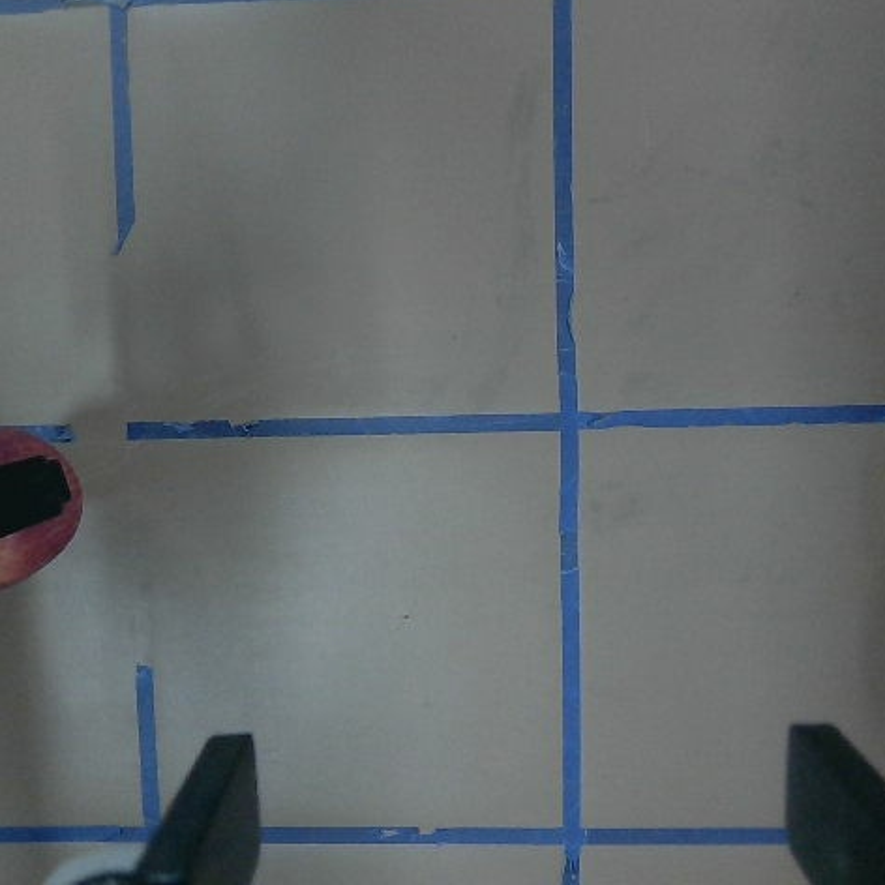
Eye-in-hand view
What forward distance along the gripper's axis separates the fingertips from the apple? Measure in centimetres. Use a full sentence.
The remaining forward travel before the fingers are even with the apple is 24.1 centimeters.
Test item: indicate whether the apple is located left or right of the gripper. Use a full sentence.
Aligning the TCP with the apple requires a shift to the left.
